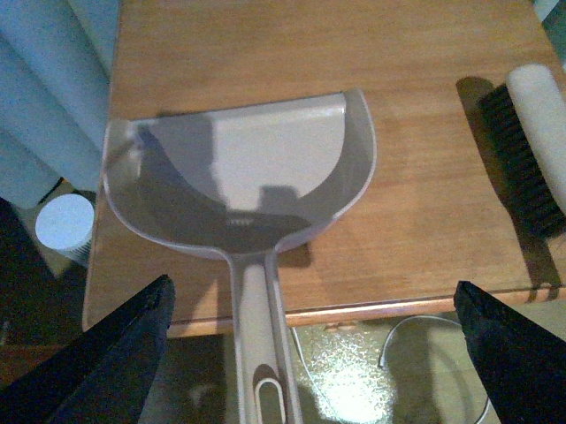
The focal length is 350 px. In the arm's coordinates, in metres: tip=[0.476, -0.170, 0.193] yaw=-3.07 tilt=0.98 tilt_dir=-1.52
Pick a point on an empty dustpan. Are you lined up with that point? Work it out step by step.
Empty dustpan: pixel (240, 177)
Where the gripper would land, going straight down: (288, 339)
Gap right in the picture ≈ -0.041 m
Gap up in the picture ≈ 0.152 m
Picture right, in the arm's axes = (cos(yaw), sin(yaw)) = (cos(-3.07), sin(-3.07)) = (-0.997, -0.072)
Picture up, in the arm's axes = (-sin(yaw), cos(yaw)) = (0.072, -0.997)
Move = gap right × picture right + gap up × picture up = -0.041 × (-0.997, -0.072) + 0.152 × (0.072, -0.997) = (0.052, -0.149) m
Target = tip + move = (0.476, -0.170) + (0.052, -0.149) = (0.528, -0.319) m
Distance to move = √(0.052² + (-0.149)²) = 0.158 m
Lined up (within 0.02 m)? 0.158 ≥ 0.02, so no
